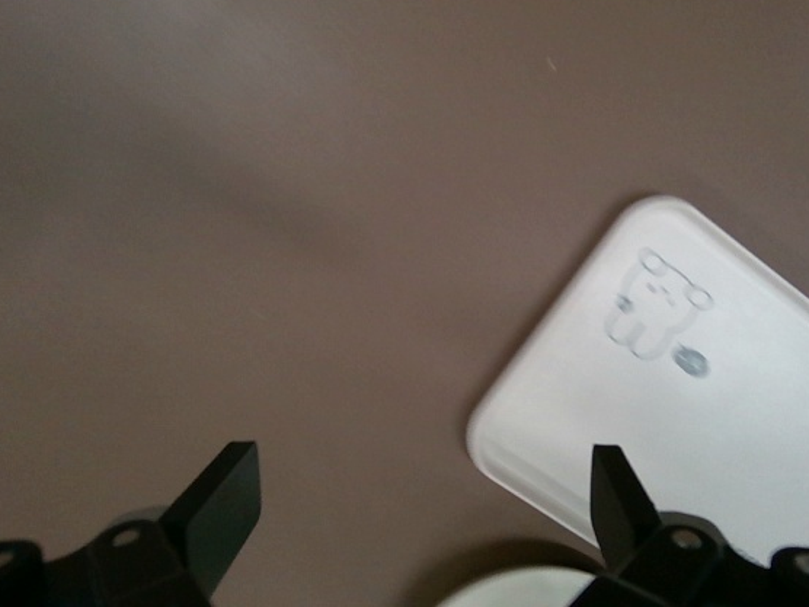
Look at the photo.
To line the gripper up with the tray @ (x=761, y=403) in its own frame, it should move 22cm to the right and 5cm down.
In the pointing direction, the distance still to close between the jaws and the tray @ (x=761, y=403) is 22cm.
